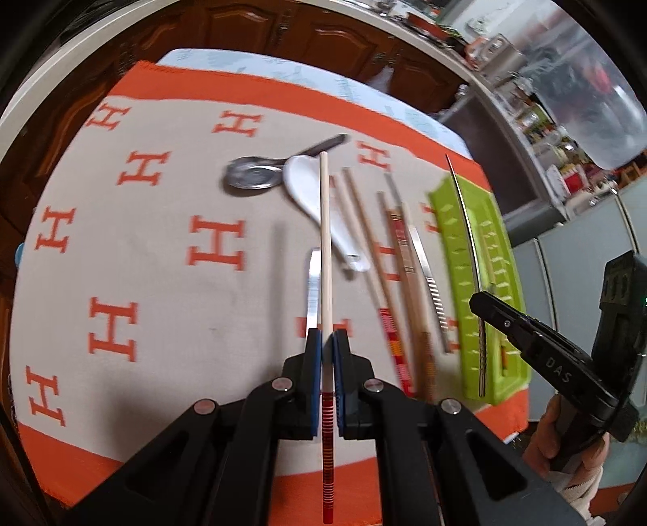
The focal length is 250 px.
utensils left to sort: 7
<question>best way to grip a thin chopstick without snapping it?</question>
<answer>Near the middle, with light force</answer>
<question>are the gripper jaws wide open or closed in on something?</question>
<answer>The jaws are closed in around a chopstick.</answer>
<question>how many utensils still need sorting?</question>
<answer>7 utensils</answer>
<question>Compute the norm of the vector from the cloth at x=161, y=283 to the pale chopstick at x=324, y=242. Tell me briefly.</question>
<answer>Straight line: 5.0 inches.</answer>
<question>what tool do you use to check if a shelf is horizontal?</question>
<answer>A spirit level</answer>
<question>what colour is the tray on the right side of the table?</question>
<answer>The tray is lime green.</answer>
